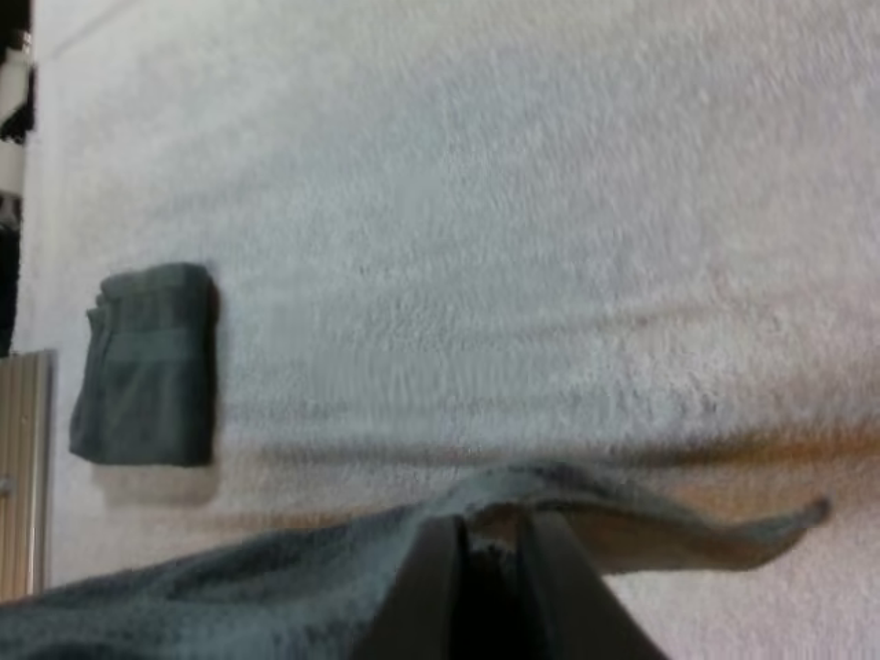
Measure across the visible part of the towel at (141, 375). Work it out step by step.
Physical size ≈ 14.4 cm
Endpoints: (140, 464), (144, 270)
Apparent size = √((144 - 140)² + (464 - 270)²) = 194 px
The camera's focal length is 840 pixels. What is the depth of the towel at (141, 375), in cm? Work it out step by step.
Depth = focal length × physical size / apparent size = 840 × 14.4 / 194 = 62.4 cm
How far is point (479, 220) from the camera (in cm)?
47.3
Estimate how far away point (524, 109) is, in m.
0.458
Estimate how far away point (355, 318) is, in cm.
52.7
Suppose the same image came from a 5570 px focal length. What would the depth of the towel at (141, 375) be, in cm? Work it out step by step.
Depth = focal length × physical size / apparent size = 5570 × 14.4 / 194 = 413.4 cm
